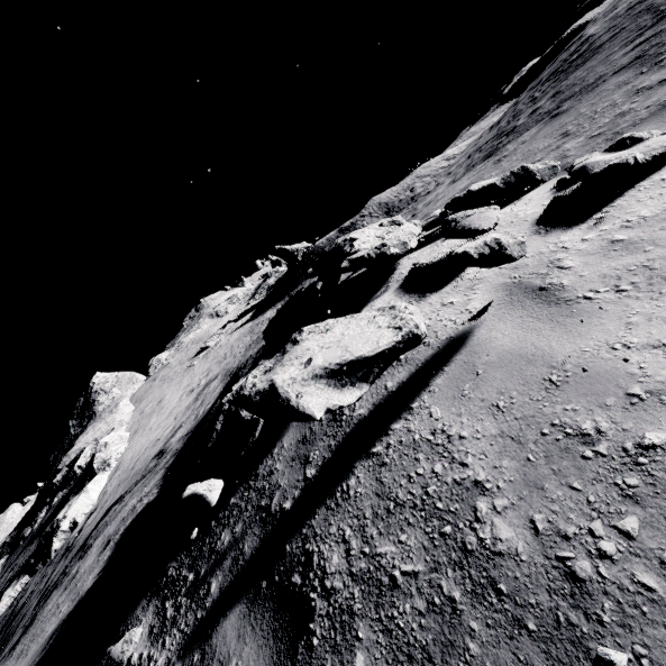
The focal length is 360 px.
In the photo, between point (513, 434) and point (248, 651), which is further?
point (248, 651)

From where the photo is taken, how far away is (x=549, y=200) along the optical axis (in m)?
4.51

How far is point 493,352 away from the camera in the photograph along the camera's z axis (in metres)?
2.83

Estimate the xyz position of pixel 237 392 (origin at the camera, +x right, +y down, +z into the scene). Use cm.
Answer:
(-61, 38, 234)

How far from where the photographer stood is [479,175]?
9.97m

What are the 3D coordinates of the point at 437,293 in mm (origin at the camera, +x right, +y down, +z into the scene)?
(1262, -479, 4297)

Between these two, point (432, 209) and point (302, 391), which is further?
point (432, 209)

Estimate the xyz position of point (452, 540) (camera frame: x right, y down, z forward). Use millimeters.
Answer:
(687, 1196, 2071)

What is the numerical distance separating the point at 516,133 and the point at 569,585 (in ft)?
43.9

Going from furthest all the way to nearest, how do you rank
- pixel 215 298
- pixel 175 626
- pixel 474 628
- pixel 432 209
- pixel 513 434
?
pixel 215 298, pixel 432 209, pixel 175 626, pixel 513 434, pixel 474 628

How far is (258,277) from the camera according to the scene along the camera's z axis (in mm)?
70687

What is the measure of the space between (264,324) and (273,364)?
32.1 metres

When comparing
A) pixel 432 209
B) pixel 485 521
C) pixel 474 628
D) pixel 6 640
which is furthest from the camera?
pixel 6 640

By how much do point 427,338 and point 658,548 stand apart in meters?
2.39

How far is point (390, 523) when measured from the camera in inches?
96.8

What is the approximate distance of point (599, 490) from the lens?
5.56ft

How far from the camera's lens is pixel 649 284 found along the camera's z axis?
2.35m

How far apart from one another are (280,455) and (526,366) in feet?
9.38

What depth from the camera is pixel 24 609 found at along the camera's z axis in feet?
54.7

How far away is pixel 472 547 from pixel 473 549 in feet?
0.04

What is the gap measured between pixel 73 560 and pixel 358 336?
11964mm

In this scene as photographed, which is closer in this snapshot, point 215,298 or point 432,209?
point 432,209

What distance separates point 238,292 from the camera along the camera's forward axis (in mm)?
57887
